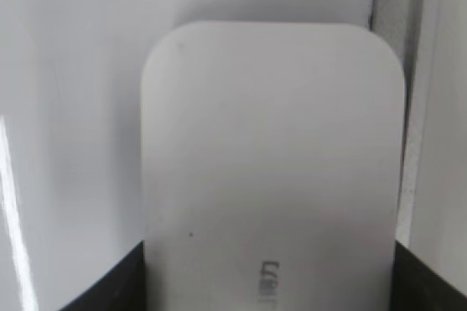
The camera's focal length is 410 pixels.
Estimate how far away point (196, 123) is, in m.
0.091
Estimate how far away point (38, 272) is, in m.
0.143
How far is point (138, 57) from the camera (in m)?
0.125
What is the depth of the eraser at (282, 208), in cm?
9.6
